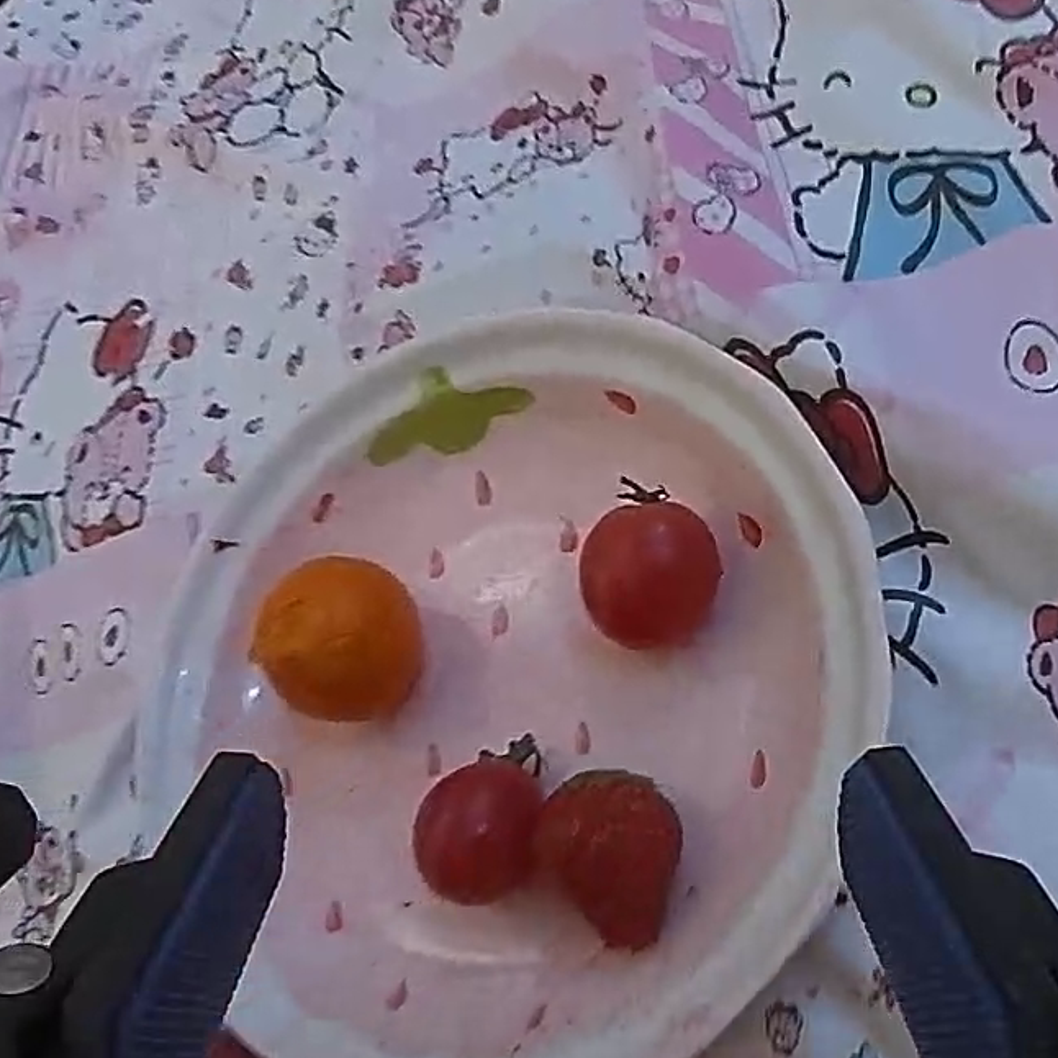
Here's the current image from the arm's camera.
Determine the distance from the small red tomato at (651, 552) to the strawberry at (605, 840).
about 6.3 cm
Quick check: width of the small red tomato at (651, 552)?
about 3.2 cm
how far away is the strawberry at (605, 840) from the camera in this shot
about 19.7 cm
